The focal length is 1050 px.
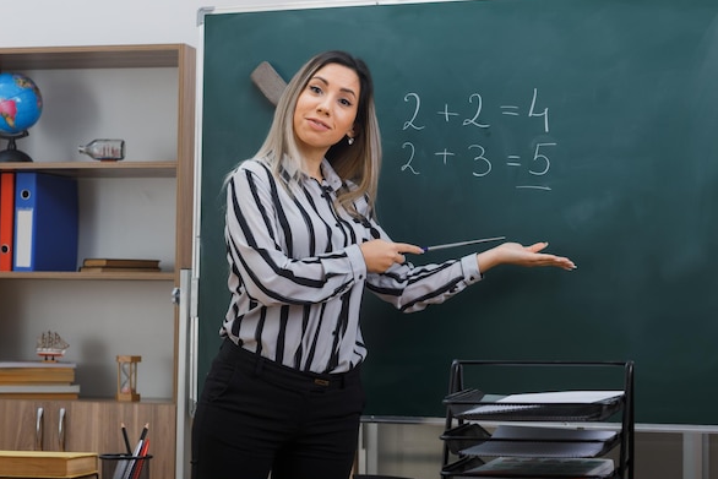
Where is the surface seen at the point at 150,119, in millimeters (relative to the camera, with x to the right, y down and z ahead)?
(-729, -419, 3659)

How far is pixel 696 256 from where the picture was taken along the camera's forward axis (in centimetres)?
270

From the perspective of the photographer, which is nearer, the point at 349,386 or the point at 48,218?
the point at 349,386

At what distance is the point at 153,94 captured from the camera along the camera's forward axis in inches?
144

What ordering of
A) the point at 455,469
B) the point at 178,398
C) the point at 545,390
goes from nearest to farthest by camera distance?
the point at 455,469
the point at 545,390
the point at 178,398

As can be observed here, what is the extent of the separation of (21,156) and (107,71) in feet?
1.45

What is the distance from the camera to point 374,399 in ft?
9.35

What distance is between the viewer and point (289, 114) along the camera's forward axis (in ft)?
8.41

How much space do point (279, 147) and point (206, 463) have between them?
2.50 ft

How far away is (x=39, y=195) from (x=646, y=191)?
195cm

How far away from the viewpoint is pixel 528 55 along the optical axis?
2.81 metres

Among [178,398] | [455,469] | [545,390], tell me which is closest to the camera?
[455,469]

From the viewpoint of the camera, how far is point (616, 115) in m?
2.76

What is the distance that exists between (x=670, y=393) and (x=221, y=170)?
135 cm

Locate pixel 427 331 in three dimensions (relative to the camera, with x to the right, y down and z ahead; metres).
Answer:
(0.18, 0.25, 2.82)

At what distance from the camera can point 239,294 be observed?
2.48 m

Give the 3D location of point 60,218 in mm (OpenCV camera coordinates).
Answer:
(-1009, -70, 3546)

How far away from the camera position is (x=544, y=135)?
2.79 m

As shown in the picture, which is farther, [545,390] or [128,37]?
[128,37]

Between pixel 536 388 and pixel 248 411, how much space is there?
0.81 metres

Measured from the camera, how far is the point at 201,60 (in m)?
3.01

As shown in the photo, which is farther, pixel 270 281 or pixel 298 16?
pixel 298 16

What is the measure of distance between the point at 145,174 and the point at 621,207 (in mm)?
1640
